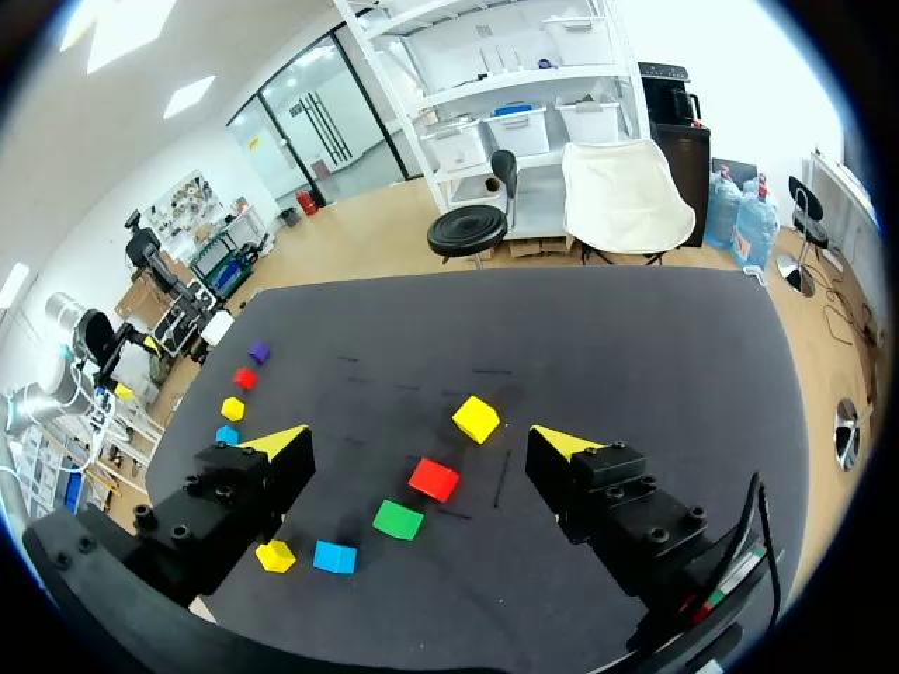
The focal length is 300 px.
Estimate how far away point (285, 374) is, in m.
0.47
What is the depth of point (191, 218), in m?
3.22
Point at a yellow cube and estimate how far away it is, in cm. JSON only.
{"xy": [475, 417], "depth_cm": 26.4}
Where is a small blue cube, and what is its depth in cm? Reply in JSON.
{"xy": [332, 558], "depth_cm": 20.8}
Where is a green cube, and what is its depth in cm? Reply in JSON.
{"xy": [401, 523], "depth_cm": 21.6}
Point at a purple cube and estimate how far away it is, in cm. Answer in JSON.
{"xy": [260, 351], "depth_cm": 52.3}
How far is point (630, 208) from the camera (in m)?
0.97
